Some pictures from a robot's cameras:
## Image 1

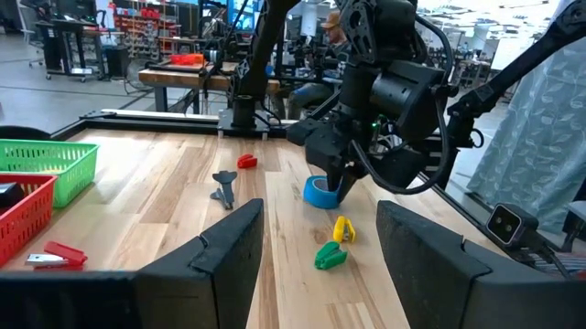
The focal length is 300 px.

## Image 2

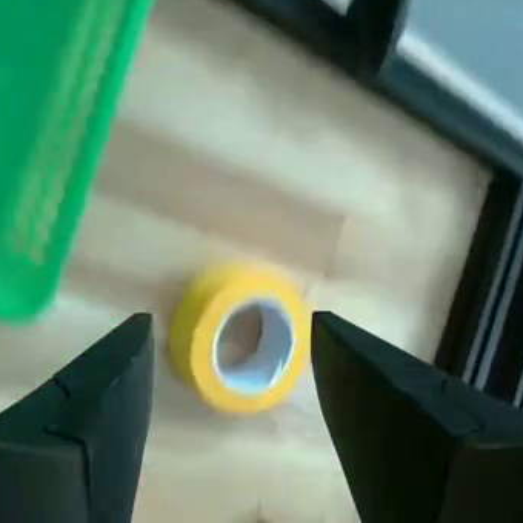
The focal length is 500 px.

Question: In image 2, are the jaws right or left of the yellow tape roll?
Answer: Left.

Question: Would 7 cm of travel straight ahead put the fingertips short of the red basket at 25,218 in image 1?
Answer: Yes.

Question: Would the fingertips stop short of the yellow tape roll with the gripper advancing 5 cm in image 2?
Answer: Yes.

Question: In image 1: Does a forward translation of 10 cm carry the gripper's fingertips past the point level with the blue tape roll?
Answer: No.

